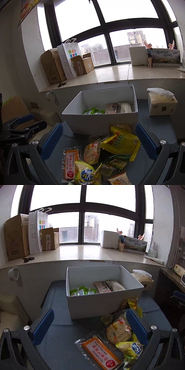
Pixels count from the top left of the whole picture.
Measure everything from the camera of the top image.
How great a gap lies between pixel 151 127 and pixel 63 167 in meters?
0.377

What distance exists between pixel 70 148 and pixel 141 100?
1.460 feet

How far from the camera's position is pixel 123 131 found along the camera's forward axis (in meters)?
0.237

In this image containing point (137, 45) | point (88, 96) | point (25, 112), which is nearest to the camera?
point (88, 96)

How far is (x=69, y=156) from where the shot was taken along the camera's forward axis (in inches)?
9.85

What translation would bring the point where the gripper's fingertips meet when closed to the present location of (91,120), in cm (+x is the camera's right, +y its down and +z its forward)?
(-1.5, 5.2, 16.8)

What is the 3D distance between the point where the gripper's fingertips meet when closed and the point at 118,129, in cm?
15.1

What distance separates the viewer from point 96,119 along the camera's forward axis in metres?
0.282

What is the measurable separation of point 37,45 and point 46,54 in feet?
0.796

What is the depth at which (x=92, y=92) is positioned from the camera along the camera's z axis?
485 mm

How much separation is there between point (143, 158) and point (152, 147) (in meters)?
0.223

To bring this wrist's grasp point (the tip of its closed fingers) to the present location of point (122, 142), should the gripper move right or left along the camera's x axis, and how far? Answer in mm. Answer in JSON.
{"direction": "right", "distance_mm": 77}

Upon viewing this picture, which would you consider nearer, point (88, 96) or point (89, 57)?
point (88, 96)

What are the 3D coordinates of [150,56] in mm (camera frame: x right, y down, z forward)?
(471, -314, 565)

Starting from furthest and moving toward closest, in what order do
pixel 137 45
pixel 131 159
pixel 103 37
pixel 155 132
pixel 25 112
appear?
pixel 103 37
pixel 137 45
pixel 25 112
pixel 155 132
pixel 131 159

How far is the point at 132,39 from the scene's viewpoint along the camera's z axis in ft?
2.541

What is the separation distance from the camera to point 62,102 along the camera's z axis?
76.1 centimetres

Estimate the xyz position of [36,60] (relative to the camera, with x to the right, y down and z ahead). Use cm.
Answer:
(-66.4, -38.4, 83.2)

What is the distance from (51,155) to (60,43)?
1348 mm

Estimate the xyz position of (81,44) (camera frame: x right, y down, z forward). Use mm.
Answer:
(-146, -635, 1017)

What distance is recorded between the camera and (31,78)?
82.8cm

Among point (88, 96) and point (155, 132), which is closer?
point (155, 132)

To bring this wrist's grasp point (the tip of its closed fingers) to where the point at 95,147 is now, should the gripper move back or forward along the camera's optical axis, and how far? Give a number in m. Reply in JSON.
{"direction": "forward", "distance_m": 0.097}

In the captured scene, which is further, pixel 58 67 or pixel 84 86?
pixel 58 67

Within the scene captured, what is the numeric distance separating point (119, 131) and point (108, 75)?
0.465 m

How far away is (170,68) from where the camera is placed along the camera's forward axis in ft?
1.527

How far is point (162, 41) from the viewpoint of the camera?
615 millimetres
